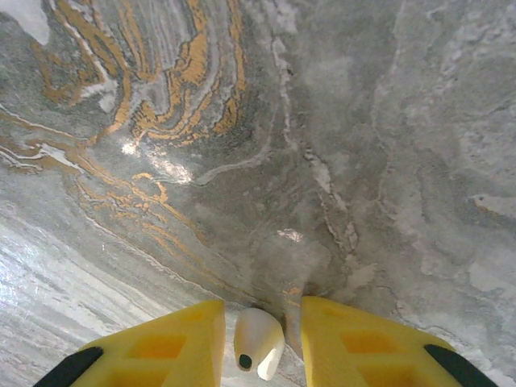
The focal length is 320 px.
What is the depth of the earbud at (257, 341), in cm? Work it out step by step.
Physical span: about 1.6 cm
Opposite edges: (246, 371), (268, 314)
Apparent span = sqrt((268 - 246)^2 + (371 - 314)^2) = 61 px
Depth = focal length * physical span / apparent span = 320 * 1.6 / 61 = 8.4 cm
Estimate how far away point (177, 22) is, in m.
0.061
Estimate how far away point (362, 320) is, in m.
0.074
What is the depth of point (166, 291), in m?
0.098
